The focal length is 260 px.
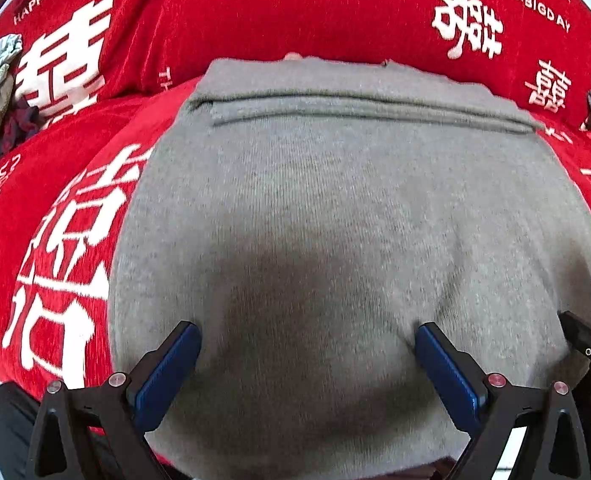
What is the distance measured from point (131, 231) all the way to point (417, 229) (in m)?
0.161

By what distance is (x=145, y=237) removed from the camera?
0.424 ft

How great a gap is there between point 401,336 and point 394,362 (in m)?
0.012

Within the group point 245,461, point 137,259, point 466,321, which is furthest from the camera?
point 137,259

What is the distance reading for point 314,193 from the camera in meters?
0.142

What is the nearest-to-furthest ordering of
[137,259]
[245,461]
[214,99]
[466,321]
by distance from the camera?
1. [245,461]
2. [466,321]
3. [137,259]
4. [214,99]

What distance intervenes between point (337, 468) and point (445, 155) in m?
0.202

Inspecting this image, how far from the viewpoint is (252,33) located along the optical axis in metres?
0.337

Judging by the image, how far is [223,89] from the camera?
0.208m

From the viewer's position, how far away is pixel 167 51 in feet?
1.145

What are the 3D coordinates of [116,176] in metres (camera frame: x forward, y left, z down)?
(0.171, 0.145, -0.052)

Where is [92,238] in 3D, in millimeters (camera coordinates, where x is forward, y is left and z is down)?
(138, 138, -2)

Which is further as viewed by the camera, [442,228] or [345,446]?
[442,228]

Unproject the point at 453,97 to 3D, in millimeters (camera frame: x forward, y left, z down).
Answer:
(211, -166, -155)

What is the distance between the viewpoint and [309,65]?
1.035 feet

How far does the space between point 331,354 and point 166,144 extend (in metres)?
0.180

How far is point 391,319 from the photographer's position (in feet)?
0.343

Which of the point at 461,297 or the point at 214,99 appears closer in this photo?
the point at 461,297

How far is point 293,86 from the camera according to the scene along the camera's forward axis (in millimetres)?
205

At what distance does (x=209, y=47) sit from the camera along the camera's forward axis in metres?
0.353

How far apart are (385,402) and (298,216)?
0.097 m

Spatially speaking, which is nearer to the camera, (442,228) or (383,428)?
(383,428)

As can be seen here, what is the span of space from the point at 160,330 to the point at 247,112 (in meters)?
0.168
